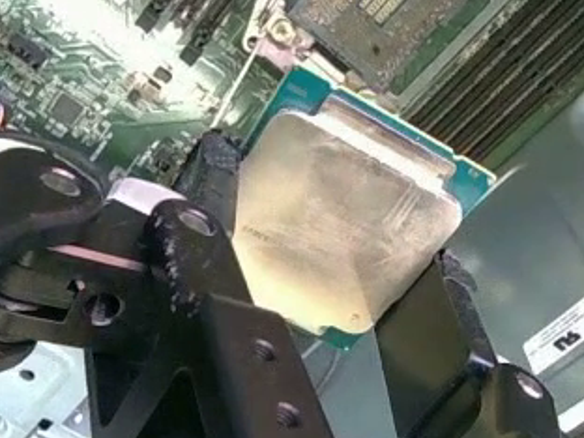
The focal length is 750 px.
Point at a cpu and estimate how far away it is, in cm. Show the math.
Position in the image: (341, 225)
Edges: (241, 159), (425, 267)
Apparent size = √((425 − 241)² + (267 − 159)²) = 213 px
Actual size ≈ 4.3 cm
Distance = focal length × actual size / apparent size = 750 × 4.3 / 213 = 15.1 cm
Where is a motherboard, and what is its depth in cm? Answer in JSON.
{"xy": [53, 0], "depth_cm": 29.4}
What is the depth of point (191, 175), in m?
0.140
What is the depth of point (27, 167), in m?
0.103
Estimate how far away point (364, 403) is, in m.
0.317
